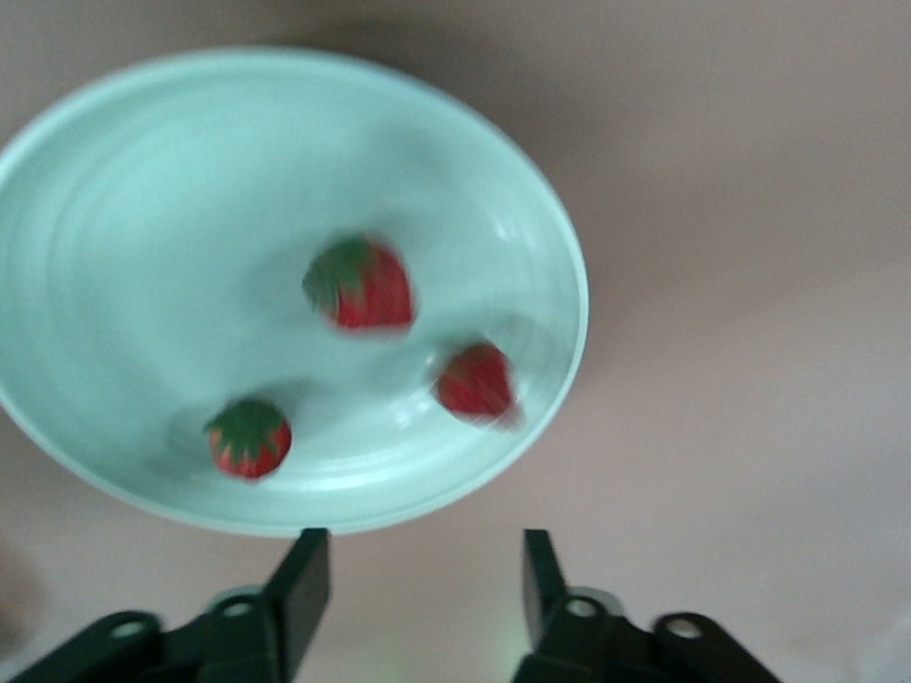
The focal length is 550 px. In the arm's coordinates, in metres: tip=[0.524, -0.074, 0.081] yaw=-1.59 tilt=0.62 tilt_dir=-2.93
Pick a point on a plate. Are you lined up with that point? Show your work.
Plate: at (114, 199)
Going straight down, the gripper lands at: (400, 376)
Offset right in the image ≈ -0.078 m
Offset up in the image ≈ 0.086 m
Image right, in the arm's axes = (cos(yaw), sin(yaw)) = (cos(-1.59), sin(-1.59)) = (-0.019, -1.000)
Image up, in the arm's axes = (-sin(yaw), cos(yaw)) = (1.000, -0.019)
Move = offset right × image right + offset up × image up = -0.078 × (-0.019, -1.000) + 0.086 × (1.000, -0.019) = (0.087, 0.076) m
Goal = tip + move = (0.524, -0.074) + (0.087, 0.076) = (0.611, 0.002) m
Distance to move = √(0.087² + 0.076²) = 0.116 m
Lined up (within 0.02 m)? 0.116 ≥ 0.02, so no
